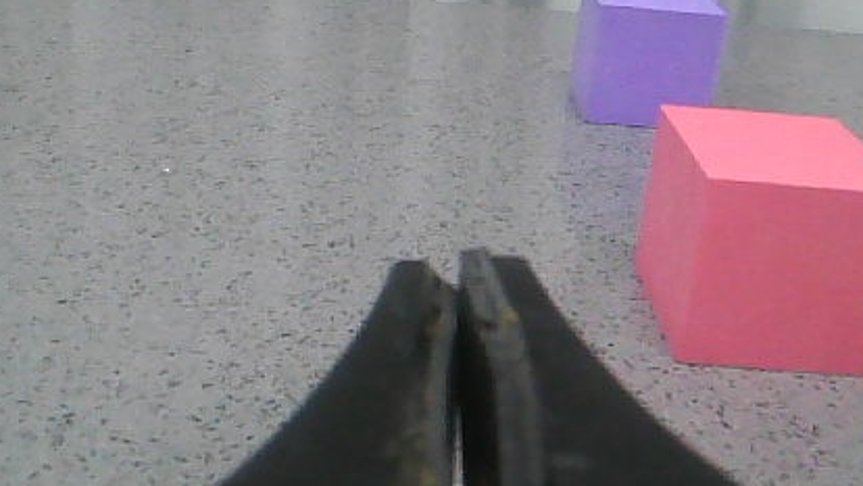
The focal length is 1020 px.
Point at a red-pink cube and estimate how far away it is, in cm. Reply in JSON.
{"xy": [774, 217], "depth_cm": 28.9}
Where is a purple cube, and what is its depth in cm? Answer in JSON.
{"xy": [649, 36], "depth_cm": 48.3}
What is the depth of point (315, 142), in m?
0.443
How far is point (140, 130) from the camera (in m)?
0.437
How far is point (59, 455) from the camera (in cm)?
24.4
